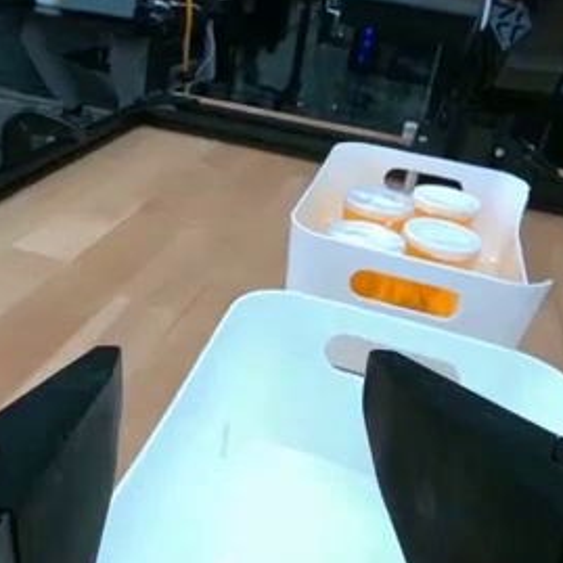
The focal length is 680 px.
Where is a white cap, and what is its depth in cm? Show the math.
Location: (438, 237)
Opposite edges: (404, 227), (480, 252)
Apparent size = √((480 - 404)² + (252 - 227)²) = 80 px
Real size ≈ 4.5 cm
Depth = focal length × real size / apparent size = 680 × 4.5 / 80 = 38.2 cm
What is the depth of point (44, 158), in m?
0.63
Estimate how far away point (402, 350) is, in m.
0.29
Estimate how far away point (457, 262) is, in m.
0.39
